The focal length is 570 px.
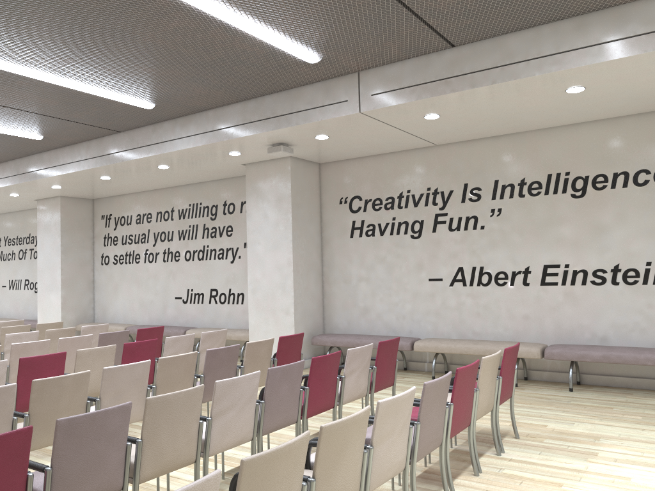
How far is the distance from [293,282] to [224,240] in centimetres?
264

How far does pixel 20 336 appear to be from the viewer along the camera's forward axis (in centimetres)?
754

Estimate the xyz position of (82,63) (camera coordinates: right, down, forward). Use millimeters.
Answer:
(-2757, -2051, 6375)

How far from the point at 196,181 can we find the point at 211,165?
6.03 feet

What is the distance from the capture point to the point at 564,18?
18.2 feet

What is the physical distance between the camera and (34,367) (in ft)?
17.1

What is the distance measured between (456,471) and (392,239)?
516cm

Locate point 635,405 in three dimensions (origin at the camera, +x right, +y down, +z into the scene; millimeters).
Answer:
(3440, 1784, 6335)

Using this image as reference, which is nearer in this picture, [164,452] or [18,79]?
[164,452]

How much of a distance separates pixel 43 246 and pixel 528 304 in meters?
11.1

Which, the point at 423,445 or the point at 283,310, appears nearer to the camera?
the point at 423,445

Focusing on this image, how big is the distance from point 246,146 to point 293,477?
263 inches

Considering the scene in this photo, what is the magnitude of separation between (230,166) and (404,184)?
3132 millimetres

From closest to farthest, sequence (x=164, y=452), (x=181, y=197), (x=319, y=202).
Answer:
(x=164, y=452) → (x=319, y=202) → (x=181, y=197)

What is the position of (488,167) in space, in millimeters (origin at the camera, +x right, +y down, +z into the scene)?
(2377, -1156, 8382)

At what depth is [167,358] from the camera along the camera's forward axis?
493cm

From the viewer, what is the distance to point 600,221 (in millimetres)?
7518

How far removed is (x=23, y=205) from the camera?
1459 centimetres

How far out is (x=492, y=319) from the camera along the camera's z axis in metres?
8.30

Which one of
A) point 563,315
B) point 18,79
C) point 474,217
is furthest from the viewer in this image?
point 474,217

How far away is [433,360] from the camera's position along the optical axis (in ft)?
26.9

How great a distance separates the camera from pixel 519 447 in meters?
4.99

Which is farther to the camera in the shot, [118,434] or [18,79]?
[18,79]
